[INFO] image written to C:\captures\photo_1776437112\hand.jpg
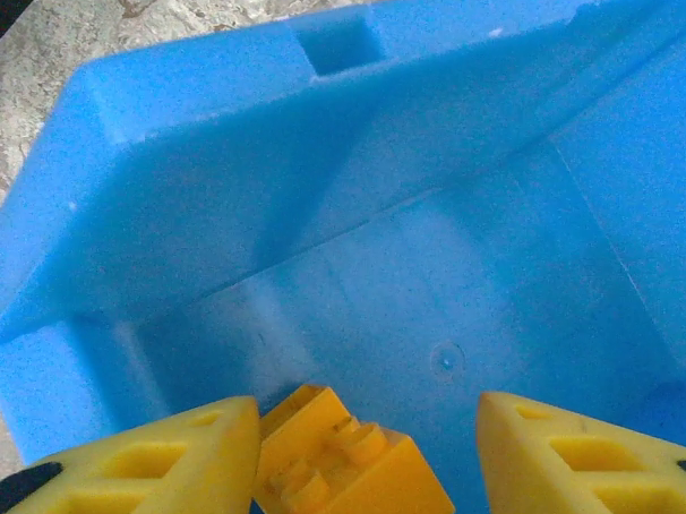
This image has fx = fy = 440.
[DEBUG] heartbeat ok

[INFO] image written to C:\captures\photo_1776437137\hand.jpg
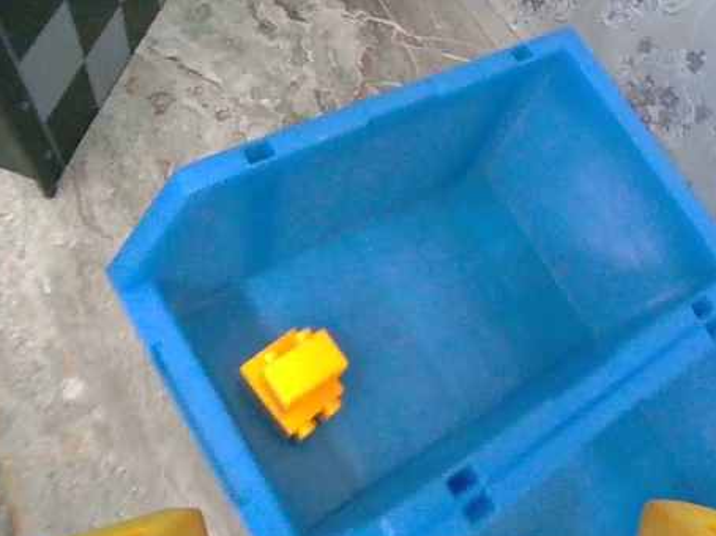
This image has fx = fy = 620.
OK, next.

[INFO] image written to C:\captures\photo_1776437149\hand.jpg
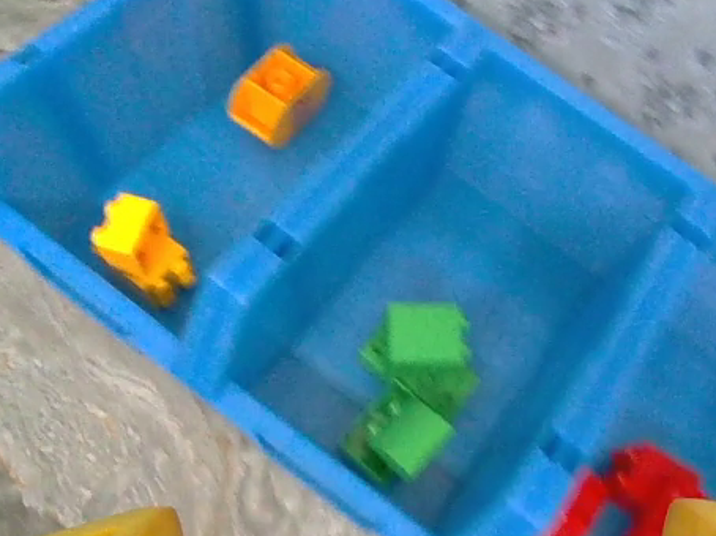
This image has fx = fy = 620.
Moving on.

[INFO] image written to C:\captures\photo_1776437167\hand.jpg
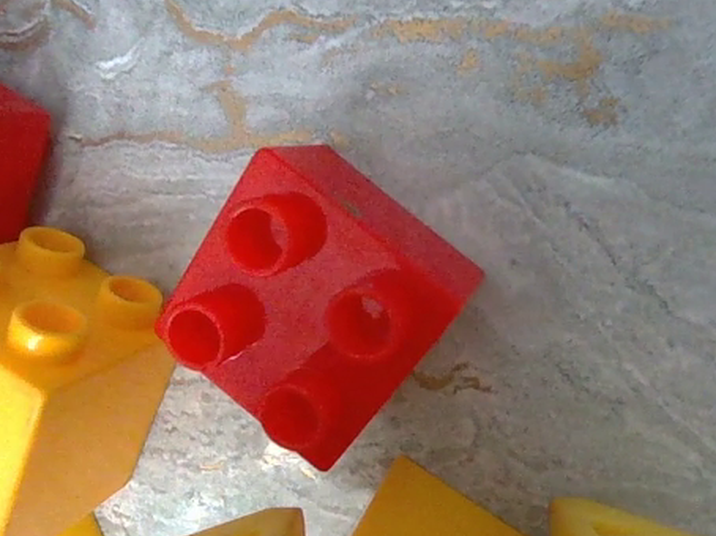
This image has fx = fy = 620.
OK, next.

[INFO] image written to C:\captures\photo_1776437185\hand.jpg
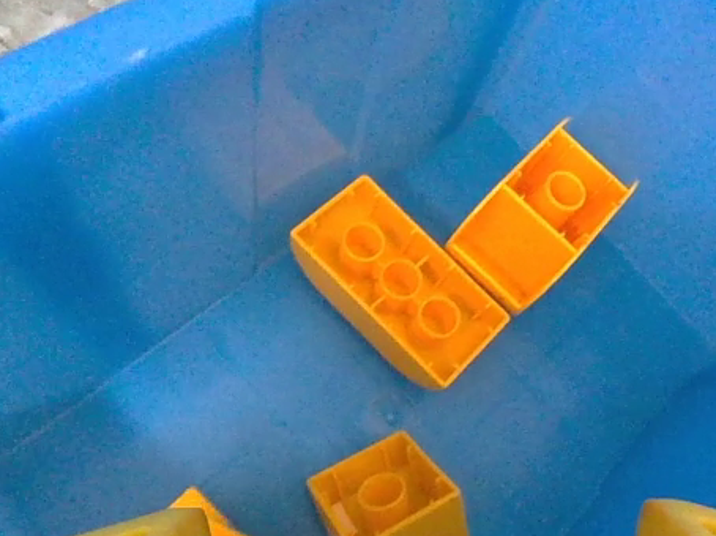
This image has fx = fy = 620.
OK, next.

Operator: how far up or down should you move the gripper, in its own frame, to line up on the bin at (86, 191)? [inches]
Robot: Up: 1.7 inches.
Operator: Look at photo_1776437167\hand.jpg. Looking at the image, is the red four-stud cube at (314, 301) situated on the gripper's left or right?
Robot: Left.
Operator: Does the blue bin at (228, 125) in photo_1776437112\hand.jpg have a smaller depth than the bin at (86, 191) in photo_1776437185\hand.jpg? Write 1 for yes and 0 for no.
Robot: 1
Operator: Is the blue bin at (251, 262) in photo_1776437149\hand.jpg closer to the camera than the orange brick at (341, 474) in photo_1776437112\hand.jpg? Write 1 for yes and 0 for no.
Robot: 0
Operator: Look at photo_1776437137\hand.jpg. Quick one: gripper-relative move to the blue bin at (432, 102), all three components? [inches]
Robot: Right: 0.2 inches, up: 1.4 inches, forward: 8.3 inches.
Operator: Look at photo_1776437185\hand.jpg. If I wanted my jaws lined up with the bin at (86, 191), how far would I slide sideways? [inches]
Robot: Left: 2.3 inches.
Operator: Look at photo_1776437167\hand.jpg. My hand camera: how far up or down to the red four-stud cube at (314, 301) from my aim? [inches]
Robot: Up: 1.5 inches.
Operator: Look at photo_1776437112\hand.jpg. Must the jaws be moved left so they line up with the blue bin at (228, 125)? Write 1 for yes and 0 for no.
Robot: 1
